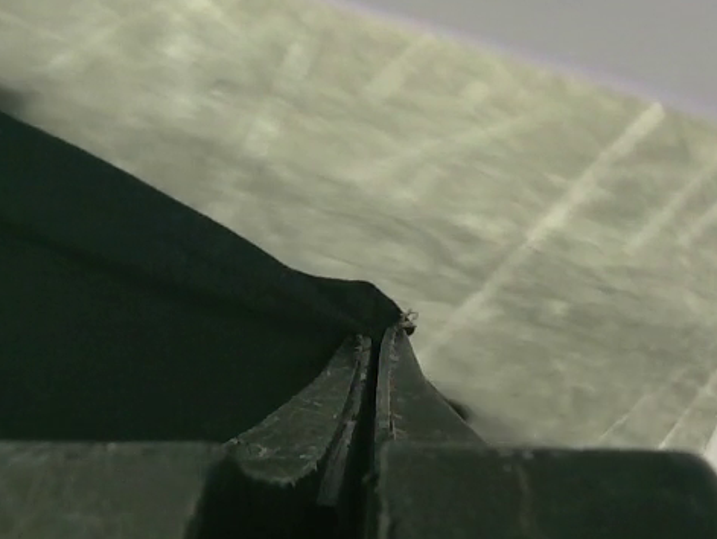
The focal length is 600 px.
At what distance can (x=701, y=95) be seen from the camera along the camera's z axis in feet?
1.057

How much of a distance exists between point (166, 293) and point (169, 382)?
35 millimetres

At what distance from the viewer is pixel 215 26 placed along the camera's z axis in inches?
18.13

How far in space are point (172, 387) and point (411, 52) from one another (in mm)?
269

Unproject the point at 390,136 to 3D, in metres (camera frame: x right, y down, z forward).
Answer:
(0.021, -0.084, 0.377)

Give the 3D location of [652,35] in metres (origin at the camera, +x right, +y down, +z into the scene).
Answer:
(0.169, -0.134, 0.330)

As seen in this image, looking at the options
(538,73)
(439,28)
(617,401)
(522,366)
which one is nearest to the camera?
(617,401)

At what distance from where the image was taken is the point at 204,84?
0.442 m

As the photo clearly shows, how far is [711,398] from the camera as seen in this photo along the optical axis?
0.887 ft

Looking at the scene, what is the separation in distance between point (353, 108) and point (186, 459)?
1.237 ft

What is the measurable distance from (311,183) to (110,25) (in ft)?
0.830

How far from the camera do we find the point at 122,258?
0.234 m

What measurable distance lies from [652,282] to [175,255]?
0.229m

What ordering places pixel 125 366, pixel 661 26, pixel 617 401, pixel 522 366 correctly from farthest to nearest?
pixel 661 26
pixel 522 366
pixel 617 401
pixel 125 366

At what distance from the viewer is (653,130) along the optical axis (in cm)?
32.4

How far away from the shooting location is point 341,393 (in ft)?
0.330

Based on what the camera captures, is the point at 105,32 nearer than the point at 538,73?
No

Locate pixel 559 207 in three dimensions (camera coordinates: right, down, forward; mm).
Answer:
(112, -34, 326)

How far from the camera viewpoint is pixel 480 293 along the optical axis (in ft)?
1.060

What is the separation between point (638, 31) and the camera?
13.08 inches

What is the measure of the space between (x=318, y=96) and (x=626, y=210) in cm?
21.2
